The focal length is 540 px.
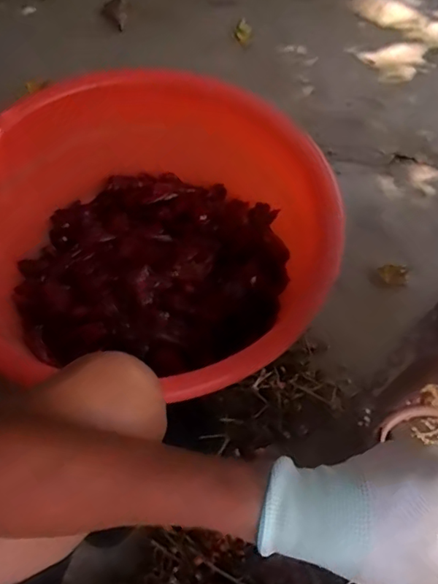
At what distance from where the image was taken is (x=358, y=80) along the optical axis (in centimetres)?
117.7

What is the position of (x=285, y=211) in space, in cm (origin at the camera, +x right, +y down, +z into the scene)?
(10.9, -13.3, 92.8)

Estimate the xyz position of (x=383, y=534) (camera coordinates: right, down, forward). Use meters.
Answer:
(0.079, 0.117, 0.258)

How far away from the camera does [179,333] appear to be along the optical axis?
0.83m

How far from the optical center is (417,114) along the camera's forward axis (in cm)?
113.7

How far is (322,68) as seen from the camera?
1.20 m

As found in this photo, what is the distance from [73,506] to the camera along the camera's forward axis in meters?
0.30

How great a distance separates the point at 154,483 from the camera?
0.29 meters

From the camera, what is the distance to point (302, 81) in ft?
3.86

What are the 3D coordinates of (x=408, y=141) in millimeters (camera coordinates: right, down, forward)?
(373, -294, 1121)

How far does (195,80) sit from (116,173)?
0.21 m

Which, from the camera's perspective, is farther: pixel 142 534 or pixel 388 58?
pixel 388 58

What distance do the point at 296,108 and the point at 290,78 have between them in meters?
0.08

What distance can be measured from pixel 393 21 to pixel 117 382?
1199 mm

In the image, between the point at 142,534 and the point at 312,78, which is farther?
the point at 312,78

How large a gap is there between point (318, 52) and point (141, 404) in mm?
1054

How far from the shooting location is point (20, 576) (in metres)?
0.40

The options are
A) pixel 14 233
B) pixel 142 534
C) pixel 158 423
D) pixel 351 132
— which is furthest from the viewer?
pixel 351 132

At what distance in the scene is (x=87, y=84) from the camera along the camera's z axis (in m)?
0.90

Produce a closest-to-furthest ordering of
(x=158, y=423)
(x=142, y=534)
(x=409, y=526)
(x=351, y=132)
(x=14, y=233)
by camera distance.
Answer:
(x=409, y=526) < (x=158, y=423) < (x=142, y=534) < (x=14, y=233) < (x=351, y=132)

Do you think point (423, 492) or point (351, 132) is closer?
point (423, 492)

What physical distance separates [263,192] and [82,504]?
803mm

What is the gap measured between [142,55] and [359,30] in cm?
48.5
